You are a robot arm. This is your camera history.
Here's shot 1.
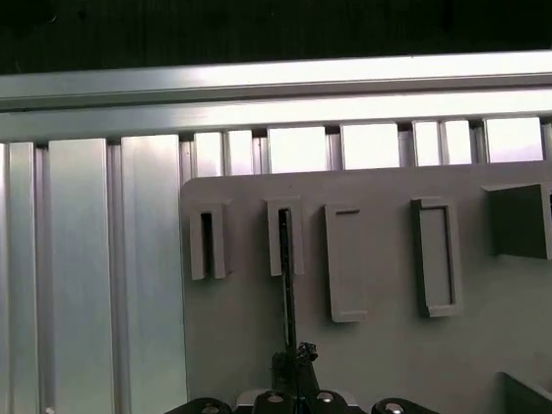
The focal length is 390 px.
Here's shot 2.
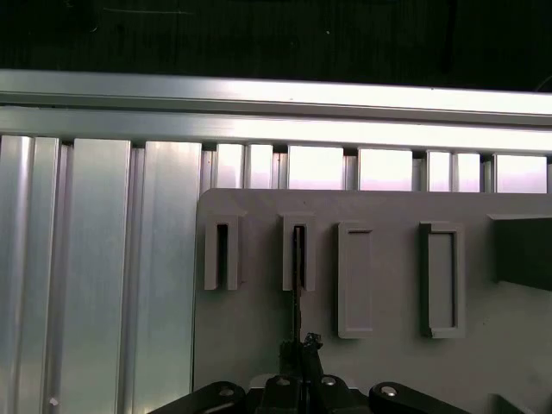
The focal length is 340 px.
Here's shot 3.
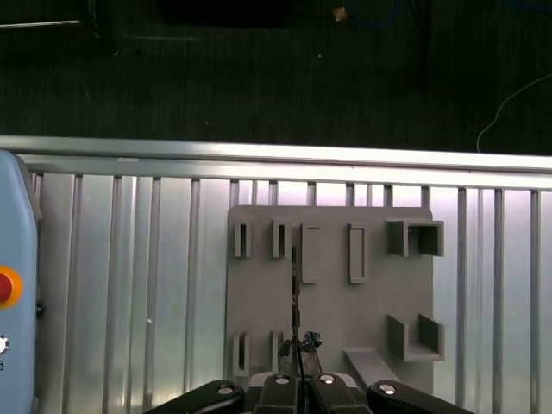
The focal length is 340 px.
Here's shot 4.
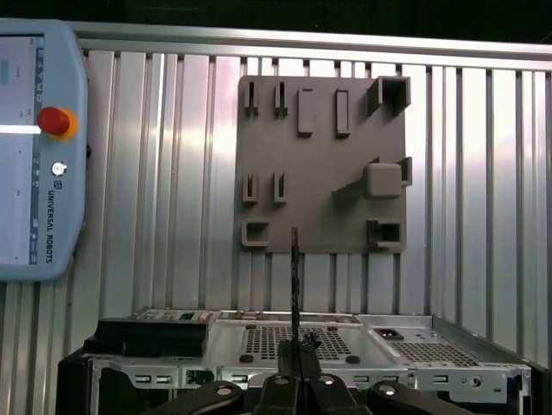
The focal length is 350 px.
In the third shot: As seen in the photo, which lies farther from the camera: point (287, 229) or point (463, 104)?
point (463, 104)
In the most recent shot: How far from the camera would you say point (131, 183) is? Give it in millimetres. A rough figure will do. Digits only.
419
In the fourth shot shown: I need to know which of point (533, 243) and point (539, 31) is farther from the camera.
point (539, 31)
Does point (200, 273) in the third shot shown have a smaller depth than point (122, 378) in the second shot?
no
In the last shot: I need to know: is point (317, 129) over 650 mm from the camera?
no
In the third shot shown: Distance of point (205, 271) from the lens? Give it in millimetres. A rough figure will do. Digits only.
344
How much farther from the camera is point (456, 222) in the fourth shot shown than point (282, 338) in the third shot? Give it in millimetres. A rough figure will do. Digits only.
103
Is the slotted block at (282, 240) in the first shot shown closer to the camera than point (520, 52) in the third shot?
yes
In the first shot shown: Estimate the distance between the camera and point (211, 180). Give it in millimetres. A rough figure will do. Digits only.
202
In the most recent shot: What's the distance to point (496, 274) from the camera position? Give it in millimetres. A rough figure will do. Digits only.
428
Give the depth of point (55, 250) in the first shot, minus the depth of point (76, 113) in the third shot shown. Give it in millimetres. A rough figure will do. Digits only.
-942
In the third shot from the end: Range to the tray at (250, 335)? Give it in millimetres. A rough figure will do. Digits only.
180
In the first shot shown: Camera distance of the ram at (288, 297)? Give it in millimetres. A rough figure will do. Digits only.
181
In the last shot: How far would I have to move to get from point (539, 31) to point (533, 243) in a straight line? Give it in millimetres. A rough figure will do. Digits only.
1362
